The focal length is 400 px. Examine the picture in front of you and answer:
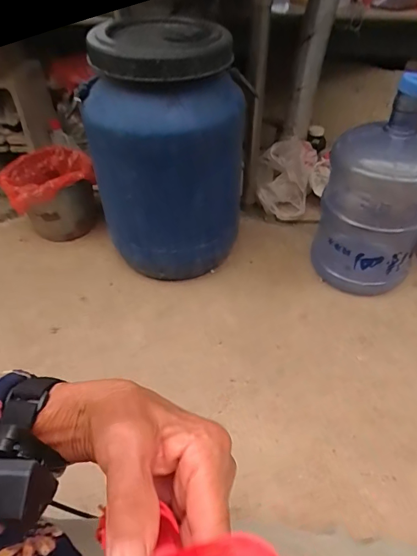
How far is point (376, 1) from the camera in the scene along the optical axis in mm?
1095

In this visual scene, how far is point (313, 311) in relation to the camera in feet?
3.21

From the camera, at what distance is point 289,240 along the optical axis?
116.2 cm

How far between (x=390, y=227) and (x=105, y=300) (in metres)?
0.72

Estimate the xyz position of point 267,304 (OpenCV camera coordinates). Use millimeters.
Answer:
(149, 66, 1017)

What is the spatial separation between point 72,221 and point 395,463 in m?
1.00

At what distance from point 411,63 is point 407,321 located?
2.743ft

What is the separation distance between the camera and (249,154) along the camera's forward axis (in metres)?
1.14

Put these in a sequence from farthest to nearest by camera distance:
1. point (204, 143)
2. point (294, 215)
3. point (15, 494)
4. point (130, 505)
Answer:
point (294, 215), point (204, 143), point (15, 494), point (130, 505)

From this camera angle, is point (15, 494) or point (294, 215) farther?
point (294, 215)

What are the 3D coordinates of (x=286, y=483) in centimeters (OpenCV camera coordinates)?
(13.8, 36.4, 71.1)

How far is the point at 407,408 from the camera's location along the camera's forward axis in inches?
30.81

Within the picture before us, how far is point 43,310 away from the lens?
109.9cm

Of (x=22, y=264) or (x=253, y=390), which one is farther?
(x=22, y=264)

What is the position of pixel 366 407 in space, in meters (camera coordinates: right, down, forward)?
(0.309, 0.254, 0.783)

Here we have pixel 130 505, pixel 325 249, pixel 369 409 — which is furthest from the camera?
pixel 325 249

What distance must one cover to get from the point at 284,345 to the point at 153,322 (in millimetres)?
360

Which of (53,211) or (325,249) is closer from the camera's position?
(325,249)

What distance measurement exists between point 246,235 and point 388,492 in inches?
29.32

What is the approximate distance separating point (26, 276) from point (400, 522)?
1018 mm

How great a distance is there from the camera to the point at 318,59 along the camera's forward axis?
1.11 meters

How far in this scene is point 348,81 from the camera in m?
1.22

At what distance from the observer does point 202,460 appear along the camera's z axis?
0.20 metres
